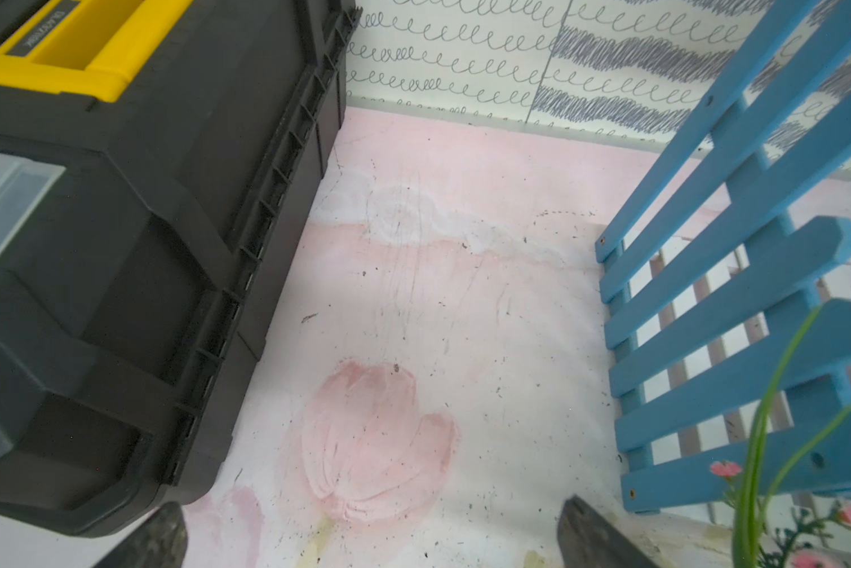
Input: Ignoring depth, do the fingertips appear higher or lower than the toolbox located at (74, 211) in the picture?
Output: lower
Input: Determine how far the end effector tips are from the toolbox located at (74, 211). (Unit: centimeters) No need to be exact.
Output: roughly 14 cm
